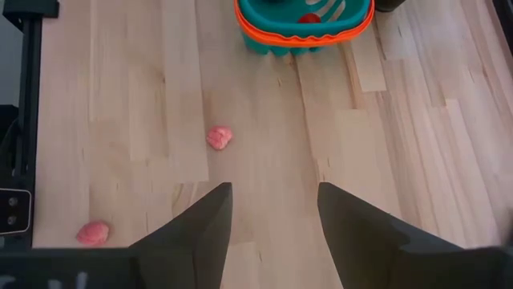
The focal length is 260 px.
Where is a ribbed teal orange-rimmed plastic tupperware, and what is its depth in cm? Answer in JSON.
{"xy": [304, 32], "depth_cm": 29.2}
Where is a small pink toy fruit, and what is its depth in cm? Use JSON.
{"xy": [220, 137], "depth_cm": 32.3}
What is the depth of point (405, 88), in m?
0.40
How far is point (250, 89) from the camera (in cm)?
35.9
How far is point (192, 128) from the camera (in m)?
0.34
